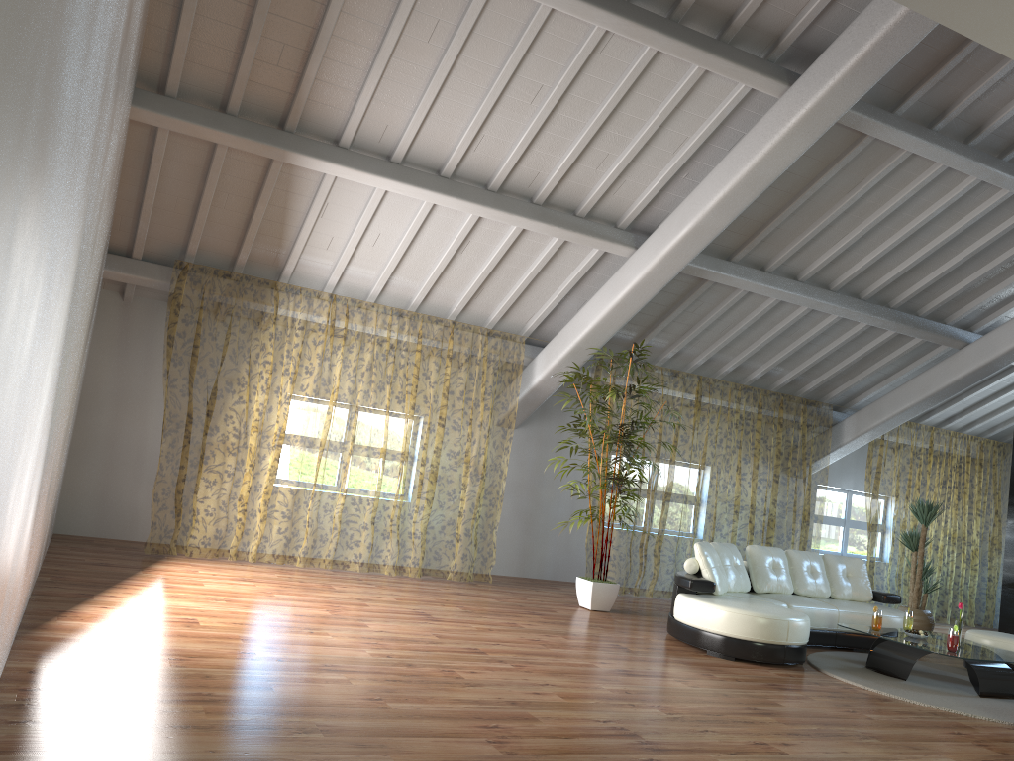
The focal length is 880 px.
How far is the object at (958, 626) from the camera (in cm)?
672.4
